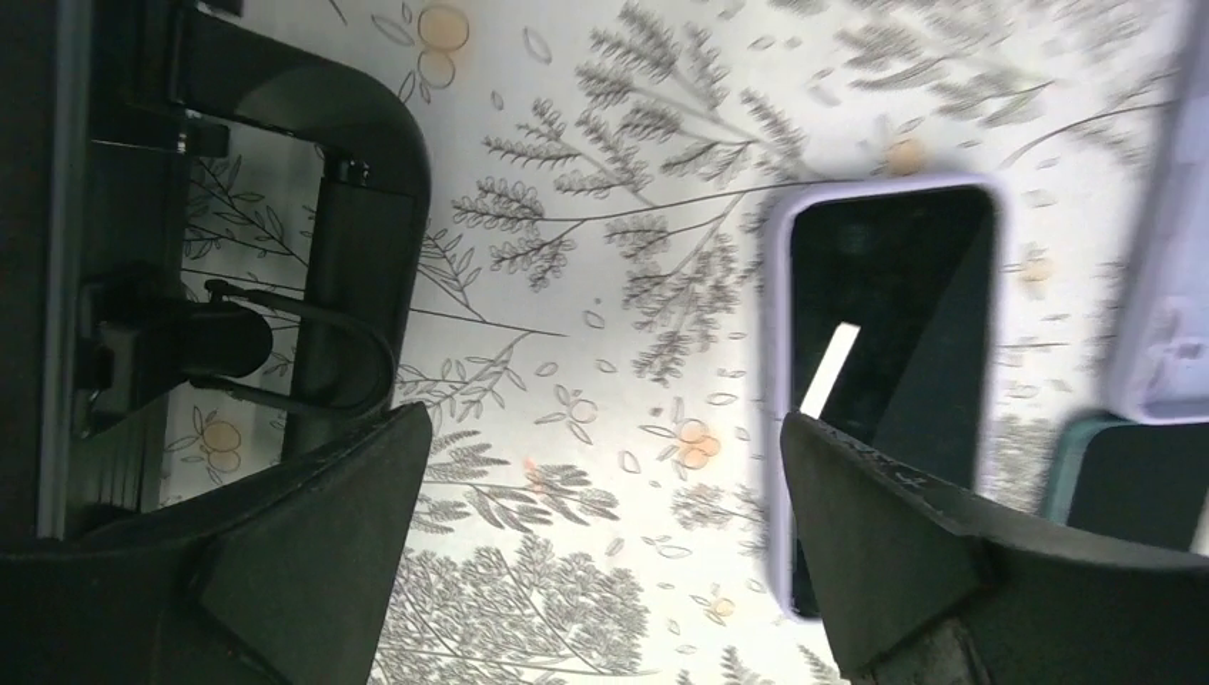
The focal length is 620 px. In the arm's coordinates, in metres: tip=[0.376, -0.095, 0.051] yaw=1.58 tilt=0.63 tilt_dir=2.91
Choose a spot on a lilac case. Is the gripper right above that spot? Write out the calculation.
Lilac case: pixel (867, 189)
Where the gripper would land: (577, 375)
Gap right in the image ≈ 0.083 m
Gap up in the image ≈ 0.056 m
Image right, in the arm's axes = (cos(yaw), sin(yaw)) = (cos(1.58), sin(1.58)) = (-0.009, 1.000)
Image up, in the arm's axes = (-sin(yaw), cos(yaw)) = (-1.000, -0.009)
Move = gap right × image right + gap up × image up = 0.083 × (-0.009, 1.000) + 0.056 × (-1.000, -0.009) = (-0.057, 0.082) m
Goal = tip + move = (0.376, -0.095) + (-0.057, 0.082) = (0.319, -0.013) m
Length of the move = √((-0.057)² + 0.082²) = 0.100 m
Lined up (within 0.02 m)? 0.100 ≥ 0.02, so no
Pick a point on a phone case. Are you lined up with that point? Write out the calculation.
Phone case: pixel (1156, 378)
Where the gripper would land: (577, 375)
Gap right in the image ≈ 0.212 m
Gap up in the image ≈ -0.010 m
Image right, in the arm's axes = (cos(yaw), sin(yaw)) = (cos(1.58), sin(1.58)) = (-0.009, 1.000)
Image up, in the arm's axes = (-sin(yaw), cos(yaw)) = (-1.000, -0.009)
Move = gap right × image right + gap up × image up = 0.212 × (-0.009, 1.000) + (-0.010) × (-1.000, -0.009) = (0.008, 0.212) m
Goal = tip + move = (0.376, -0.095) + (0.008, 0.212) = (0.384, 0.117) m
Length of the move = √(0.008² + 0.212²) = 0.212 m
Lined up (within 0.02 m)? 0.212 ≥ 0.02, so no
